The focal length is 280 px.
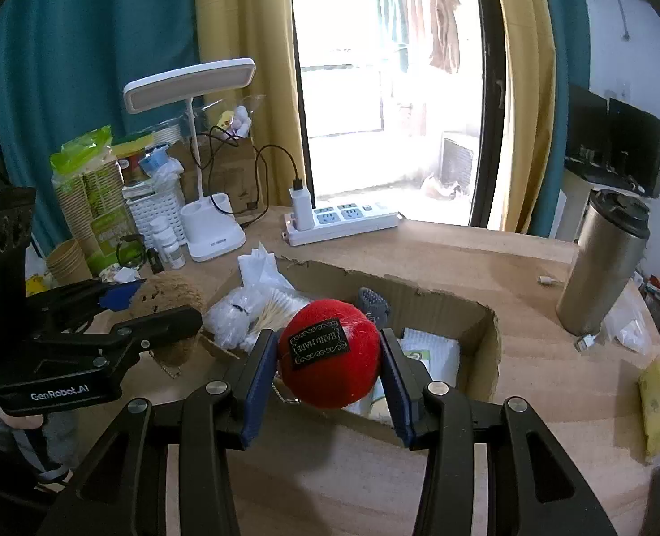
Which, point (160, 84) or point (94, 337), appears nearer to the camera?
point (94, 337)

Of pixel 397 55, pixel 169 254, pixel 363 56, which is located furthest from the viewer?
pixel 363 56

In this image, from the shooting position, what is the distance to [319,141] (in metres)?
2.121

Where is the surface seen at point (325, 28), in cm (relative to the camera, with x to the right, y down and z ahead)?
(-2.5, -162.4, 135.0)

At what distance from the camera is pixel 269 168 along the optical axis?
1.891ft

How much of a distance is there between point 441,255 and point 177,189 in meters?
0.465

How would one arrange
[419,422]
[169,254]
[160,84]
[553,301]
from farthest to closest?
[169,254], [553,301], [160,84], [419,422]

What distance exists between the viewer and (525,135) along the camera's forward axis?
64.0 centimetres

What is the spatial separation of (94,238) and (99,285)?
343mm

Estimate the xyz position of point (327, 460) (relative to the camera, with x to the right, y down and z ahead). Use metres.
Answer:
(-0.001, 0.158, 0.187)

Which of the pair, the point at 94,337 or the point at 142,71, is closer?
the point at 94,337

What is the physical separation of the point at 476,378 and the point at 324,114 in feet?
7.417

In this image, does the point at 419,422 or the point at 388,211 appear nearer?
the point at 419,422

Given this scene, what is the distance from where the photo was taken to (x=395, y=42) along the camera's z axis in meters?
1.059

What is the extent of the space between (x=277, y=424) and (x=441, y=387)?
0.629 ft

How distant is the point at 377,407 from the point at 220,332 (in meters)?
0.150

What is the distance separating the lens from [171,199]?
416 millimetres

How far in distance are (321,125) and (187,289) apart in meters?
2.241

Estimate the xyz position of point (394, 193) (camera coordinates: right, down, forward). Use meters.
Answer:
(0.572, -0.664, 2.355)

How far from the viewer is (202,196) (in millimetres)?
439

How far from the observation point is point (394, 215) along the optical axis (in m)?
0.456

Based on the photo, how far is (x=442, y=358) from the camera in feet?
0.745

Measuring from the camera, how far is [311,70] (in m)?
1.787
